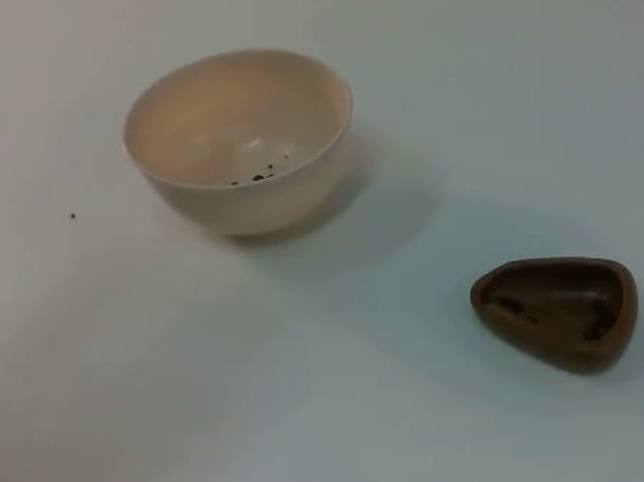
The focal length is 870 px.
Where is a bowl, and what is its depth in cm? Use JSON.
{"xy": [238, 135], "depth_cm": 62.5}
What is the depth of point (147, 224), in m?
0.597
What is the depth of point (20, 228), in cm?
60.1
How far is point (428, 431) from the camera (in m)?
0.474
